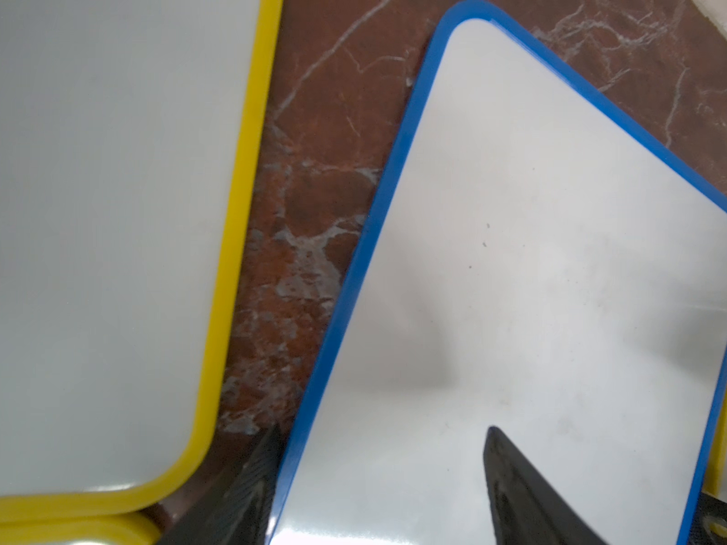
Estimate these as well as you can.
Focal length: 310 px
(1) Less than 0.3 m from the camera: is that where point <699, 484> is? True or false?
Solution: true
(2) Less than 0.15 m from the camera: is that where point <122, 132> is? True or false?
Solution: true
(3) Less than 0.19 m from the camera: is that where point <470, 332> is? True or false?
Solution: true
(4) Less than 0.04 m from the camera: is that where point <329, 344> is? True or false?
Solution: false
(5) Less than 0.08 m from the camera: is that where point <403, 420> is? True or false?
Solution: false
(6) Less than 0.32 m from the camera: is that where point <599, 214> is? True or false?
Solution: true
